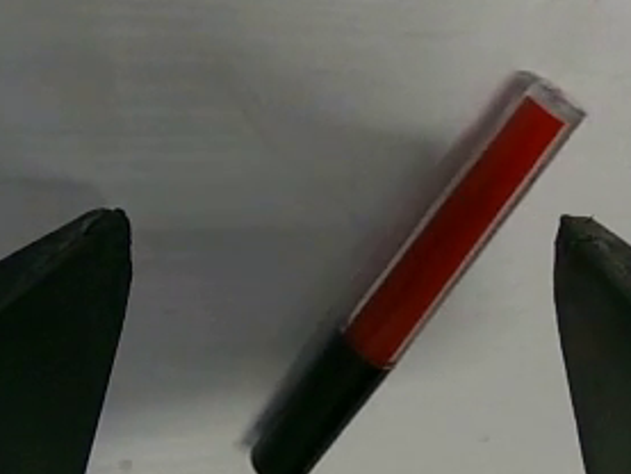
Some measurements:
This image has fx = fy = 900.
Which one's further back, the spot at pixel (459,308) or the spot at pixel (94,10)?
It's the spot at pixel (459,308).

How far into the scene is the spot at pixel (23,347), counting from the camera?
It's about 11.1cm away.

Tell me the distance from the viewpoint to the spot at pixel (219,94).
Approximately 15.2cm.

